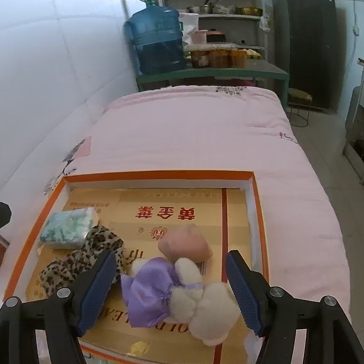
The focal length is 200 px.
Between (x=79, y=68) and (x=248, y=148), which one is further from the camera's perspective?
(x=79, y=68)

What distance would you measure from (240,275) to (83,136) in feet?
1.709

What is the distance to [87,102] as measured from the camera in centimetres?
53.5

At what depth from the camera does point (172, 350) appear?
5.14 inches

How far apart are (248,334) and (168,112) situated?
1.568 ft

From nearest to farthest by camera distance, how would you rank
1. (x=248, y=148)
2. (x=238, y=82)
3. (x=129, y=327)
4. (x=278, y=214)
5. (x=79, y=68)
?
(x=129, y=327)
(x=278, y=214)
(x=248, y=148)
(x=79, y=68)
(x=238, y=82)

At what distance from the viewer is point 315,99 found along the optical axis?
5.275 feet

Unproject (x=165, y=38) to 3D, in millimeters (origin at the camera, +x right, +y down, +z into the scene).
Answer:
(-77, -765, 824)

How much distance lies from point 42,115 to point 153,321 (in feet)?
1.538

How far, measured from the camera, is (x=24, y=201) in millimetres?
306

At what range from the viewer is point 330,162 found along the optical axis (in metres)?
1.082

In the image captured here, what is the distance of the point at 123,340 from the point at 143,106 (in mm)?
546

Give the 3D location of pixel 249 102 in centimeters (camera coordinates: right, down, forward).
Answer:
(18.7, -22.2, 48.4)

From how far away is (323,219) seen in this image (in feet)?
0.711

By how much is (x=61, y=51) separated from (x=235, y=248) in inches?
24.29

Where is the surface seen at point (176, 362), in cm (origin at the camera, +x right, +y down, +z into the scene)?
(-0.3, 16.3, 12.1)

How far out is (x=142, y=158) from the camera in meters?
0.349

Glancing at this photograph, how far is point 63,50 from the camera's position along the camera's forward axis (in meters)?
0.383

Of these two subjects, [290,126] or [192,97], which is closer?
[290,126]

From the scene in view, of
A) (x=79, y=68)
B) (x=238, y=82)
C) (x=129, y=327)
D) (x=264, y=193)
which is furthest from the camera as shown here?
(x=238, y=82)

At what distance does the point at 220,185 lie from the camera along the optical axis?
26.3 centimetres

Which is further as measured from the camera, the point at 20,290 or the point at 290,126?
the point at 290,126
